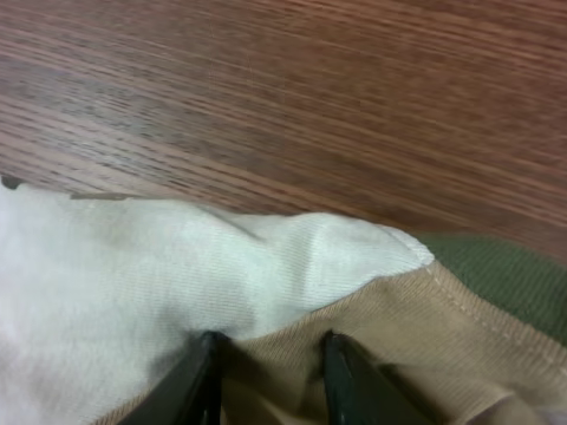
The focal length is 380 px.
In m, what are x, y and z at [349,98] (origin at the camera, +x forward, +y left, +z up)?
(0.118, -0.020, 0.035)

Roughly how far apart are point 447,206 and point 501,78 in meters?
0.04

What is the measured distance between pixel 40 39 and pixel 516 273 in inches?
6.72

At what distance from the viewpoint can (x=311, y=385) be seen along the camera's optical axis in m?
0.10

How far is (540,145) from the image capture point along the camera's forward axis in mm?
110

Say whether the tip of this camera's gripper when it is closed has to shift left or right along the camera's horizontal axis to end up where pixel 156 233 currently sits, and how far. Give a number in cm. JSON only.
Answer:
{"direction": "left", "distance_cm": 3.7}

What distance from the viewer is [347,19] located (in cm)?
12.2

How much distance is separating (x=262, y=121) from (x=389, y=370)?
0.08 meters

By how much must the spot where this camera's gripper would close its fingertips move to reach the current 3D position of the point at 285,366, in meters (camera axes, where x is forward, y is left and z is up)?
(0.009, -0.001, -0.007)

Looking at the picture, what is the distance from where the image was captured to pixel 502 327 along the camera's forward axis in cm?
9.9

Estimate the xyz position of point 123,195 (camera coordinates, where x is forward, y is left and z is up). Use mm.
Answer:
(122, 51, 5)

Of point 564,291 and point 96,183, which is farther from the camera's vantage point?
point 96,183

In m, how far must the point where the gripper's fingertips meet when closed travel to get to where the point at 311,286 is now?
0.02

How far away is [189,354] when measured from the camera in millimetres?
79

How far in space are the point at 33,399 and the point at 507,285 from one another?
5.45 inches

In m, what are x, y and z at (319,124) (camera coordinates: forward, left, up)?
(0.118, -0.011, 0.027)

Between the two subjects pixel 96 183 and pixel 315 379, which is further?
pixel 96 183

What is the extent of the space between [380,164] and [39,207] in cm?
10.9

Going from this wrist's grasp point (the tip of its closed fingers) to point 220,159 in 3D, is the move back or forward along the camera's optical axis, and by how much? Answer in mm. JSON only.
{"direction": "forward", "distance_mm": 25}

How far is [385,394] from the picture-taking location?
0.208 feet

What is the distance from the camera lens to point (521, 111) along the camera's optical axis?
0.11 metres

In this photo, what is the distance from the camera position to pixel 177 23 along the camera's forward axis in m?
0.13

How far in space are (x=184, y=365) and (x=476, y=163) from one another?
0.310 ft

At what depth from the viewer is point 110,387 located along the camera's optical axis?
11.0 cm
